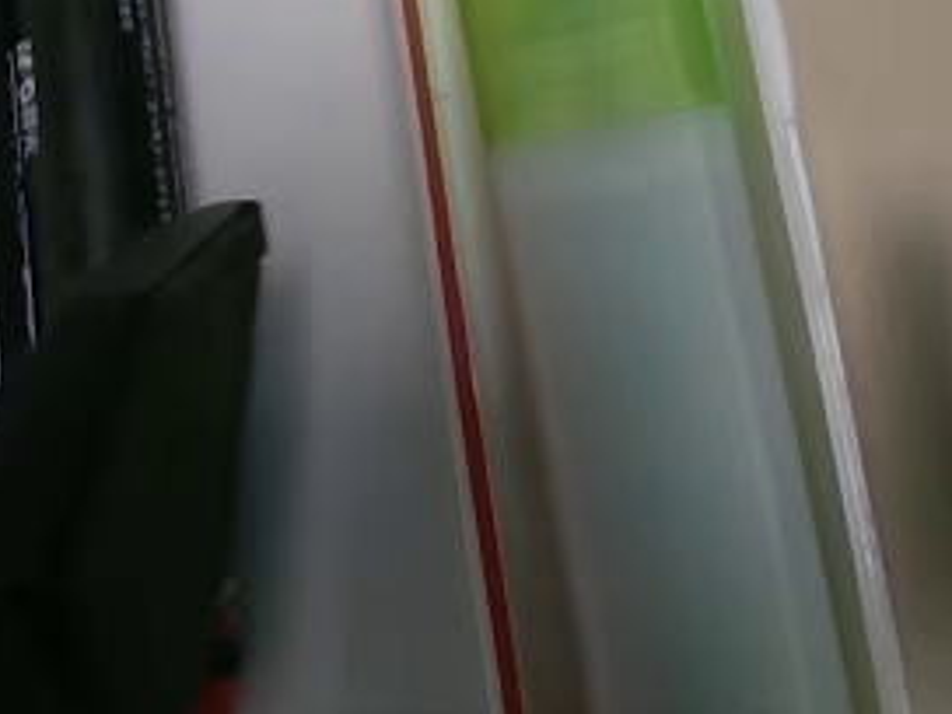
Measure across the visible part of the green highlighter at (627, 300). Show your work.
True size ≈ 2.7 cm
Edge pixels: (517, 323), (760, 274)
Size in the image = √((760 - 517)² + (323 - 274)²) = 248 px
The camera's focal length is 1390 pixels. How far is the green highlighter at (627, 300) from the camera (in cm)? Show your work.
Distance = focal length × true size / size in the image = 1390 × 2.7 / 248 = 15.1 cm
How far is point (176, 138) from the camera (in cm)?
15.3
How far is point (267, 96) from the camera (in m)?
0.16
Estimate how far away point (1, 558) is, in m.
0.08
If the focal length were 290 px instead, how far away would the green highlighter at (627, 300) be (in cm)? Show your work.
Distance = focal length × true size / size in the image = 290 × 2.7 / 248 = 3.2 cm
